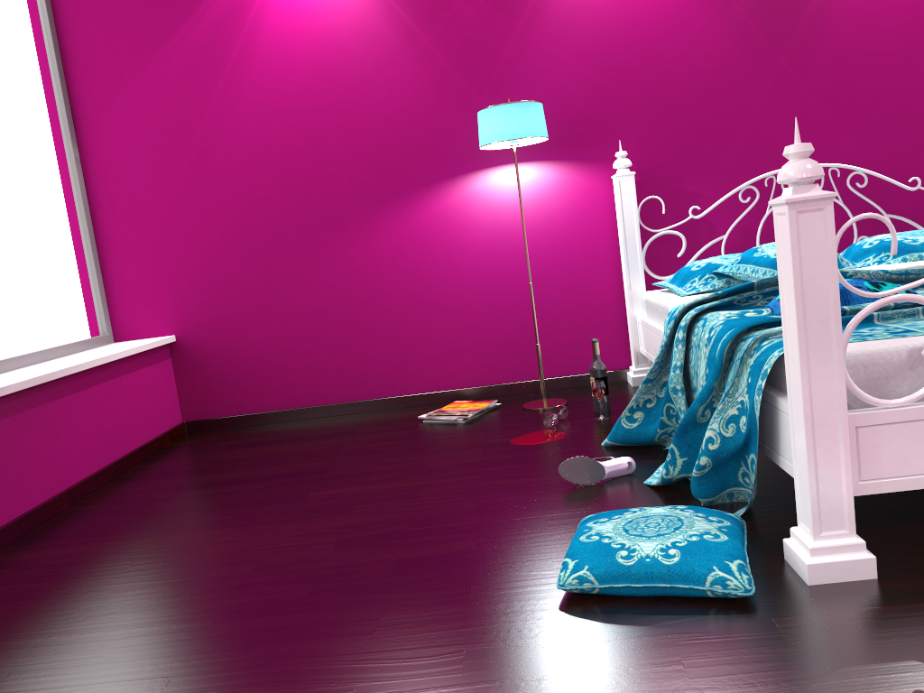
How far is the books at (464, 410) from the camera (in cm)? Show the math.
Endpoints: (418, 418), (500, 404)
Real span: about 37.8 cm
Apparent span = sqrt((500 - 418)^2 + (418 - 404)^2) = 83 px
Focal length: about 800 px
Depth = focal length * real span / apparent span = 800 * 37.8 / 83 = 364.3 cm
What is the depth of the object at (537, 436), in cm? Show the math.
Endpoints: (510, 443), (563, 432)
Real span: about 20.7 cm
Apparent span = sqrt((563 - 510)^2 + (443 - 432)^2) = 54 px
Depth = focal length * real span / apparent span = 800 * 20.7 / 54 = 306.7 cm
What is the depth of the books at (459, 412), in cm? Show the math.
Endpoints: (418, 418), (500, 404)
Real span: about 38.1 cm
Apparent span = sqrt((500 - 418)^2 + (418 - 404)^2) = 83 px
Depth = focal length * real span / apparent span = 800 * 38.1 / 83 = 367.2 cm
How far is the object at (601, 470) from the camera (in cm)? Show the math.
Endpoints: (558, 469), (635, 469)
Real span: about 23.6 cm
Apparent span = 635 - 558 = 77 px
Depth = focal length * real span / apparent span = 800 * 23.6 / 77 = 245.2 cm
